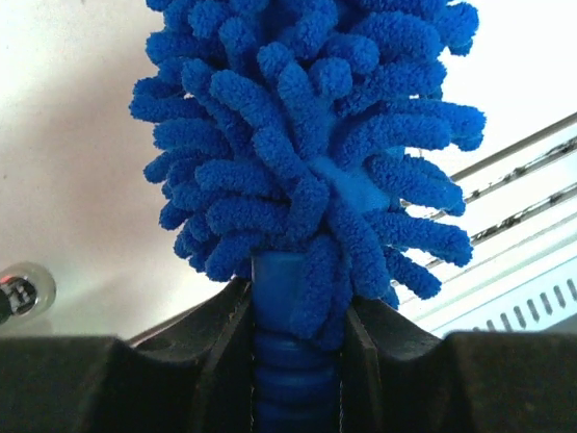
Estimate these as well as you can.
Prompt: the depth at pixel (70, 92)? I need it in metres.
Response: 0.270m

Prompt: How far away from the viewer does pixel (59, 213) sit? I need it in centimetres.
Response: 27.8cm

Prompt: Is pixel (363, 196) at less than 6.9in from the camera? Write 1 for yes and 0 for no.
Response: 1

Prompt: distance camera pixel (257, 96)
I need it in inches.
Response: 3.9in

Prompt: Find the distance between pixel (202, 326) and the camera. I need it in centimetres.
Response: 8.7cm

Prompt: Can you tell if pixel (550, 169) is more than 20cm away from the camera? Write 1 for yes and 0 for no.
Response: 1

